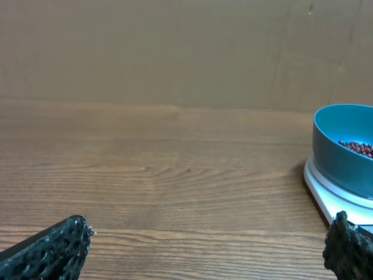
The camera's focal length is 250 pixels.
Is the bowl @ (367, 166) located at the right of the gripper, in this picture?
Answer:
Yes
Would moving the gripper 32 cm in its pointing direction leave it still before the bowl @ (367, 166)?
Answer:
No
